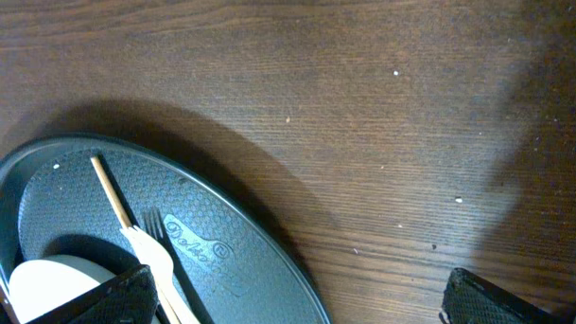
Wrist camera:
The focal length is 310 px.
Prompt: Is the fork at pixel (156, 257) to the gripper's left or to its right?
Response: left

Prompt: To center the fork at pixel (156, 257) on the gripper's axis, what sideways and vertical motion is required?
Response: 12.0 cm to the left, 10.0 cm down

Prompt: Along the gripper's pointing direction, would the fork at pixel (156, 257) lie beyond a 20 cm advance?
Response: no

